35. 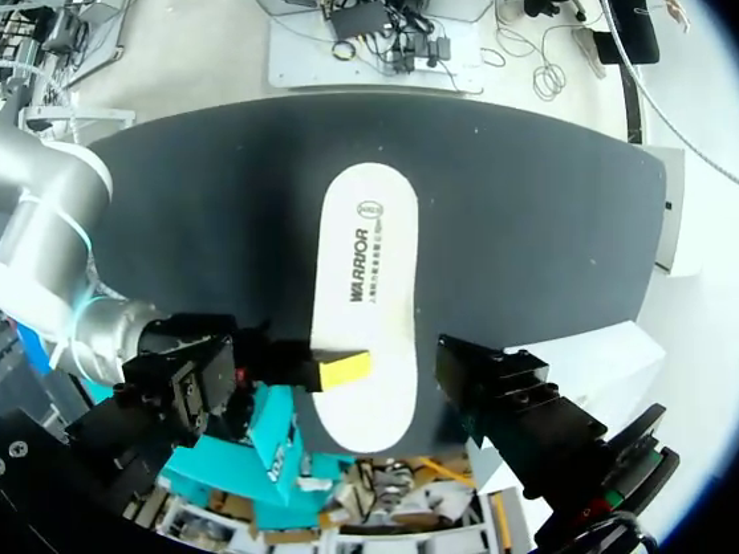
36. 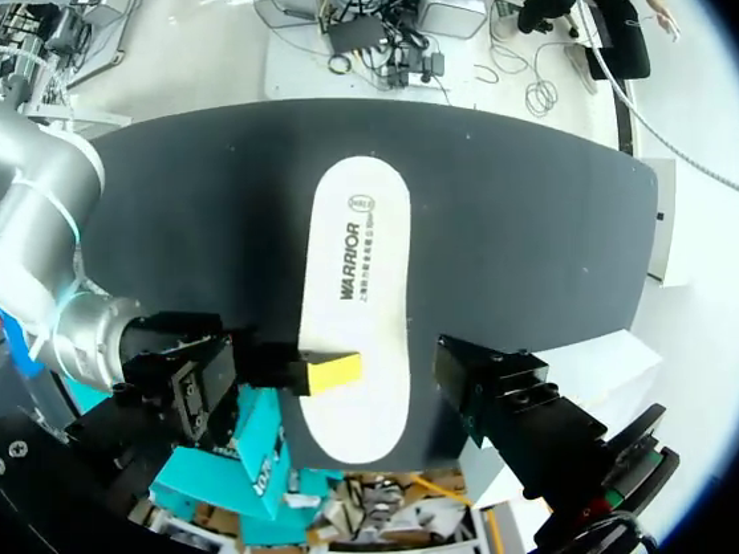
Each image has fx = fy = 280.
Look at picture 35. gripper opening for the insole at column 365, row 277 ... 0.07 metres
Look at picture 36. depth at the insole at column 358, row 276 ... 0.18 metres
